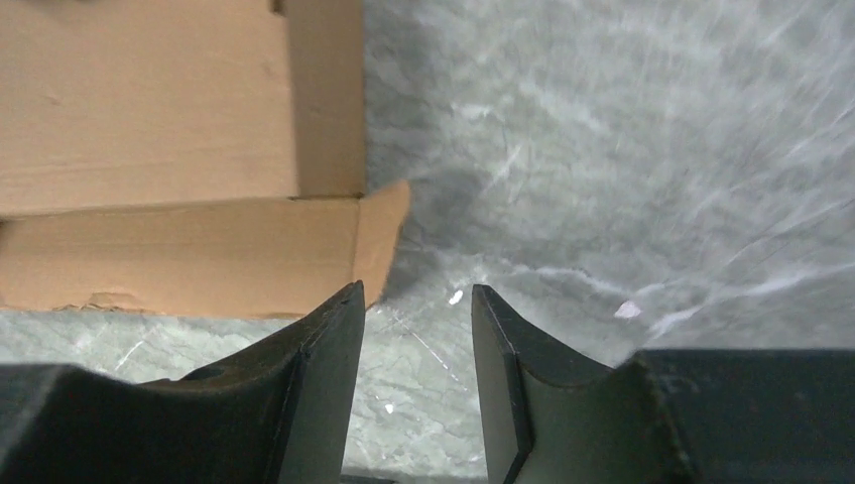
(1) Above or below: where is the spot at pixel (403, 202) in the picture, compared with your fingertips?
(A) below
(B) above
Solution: B
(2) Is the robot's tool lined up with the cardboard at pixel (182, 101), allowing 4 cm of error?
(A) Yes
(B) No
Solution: B
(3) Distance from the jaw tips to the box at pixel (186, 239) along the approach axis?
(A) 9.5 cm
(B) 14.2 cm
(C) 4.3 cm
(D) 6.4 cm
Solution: D
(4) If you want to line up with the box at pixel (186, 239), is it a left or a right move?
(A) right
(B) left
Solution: B
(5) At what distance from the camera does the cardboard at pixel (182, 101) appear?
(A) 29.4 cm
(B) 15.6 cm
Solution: B
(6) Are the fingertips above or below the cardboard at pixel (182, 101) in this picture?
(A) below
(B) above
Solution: A
